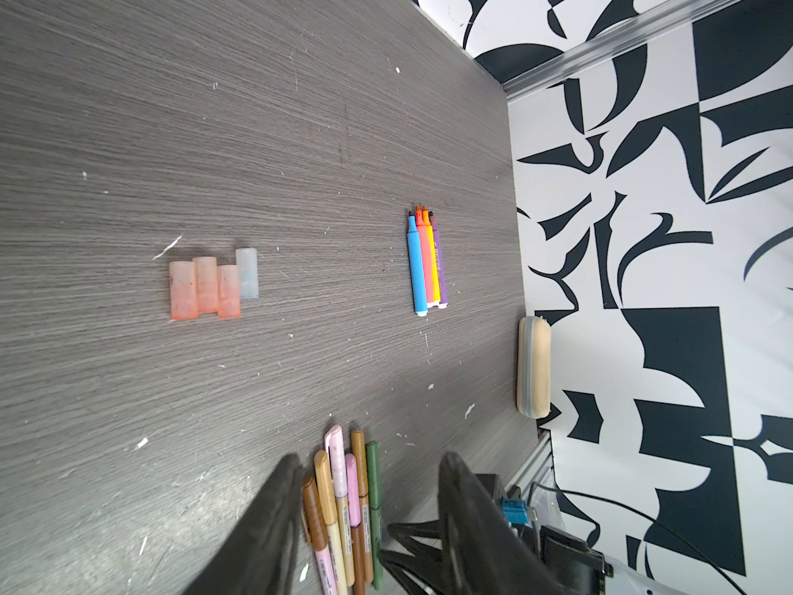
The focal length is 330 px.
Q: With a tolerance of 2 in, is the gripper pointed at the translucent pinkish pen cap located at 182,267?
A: no
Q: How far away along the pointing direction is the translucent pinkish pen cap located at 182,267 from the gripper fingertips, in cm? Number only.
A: 14.1
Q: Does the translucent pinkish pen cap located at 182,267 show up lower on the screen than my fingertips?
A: no
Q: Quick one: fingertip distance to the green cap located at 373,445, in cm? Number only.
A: 25.7
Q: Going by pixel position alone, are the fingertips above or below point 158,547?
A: above
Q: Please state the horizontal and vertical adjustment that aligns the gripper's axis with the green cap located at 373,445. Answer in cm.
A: right by 0.9, then down by 19.4
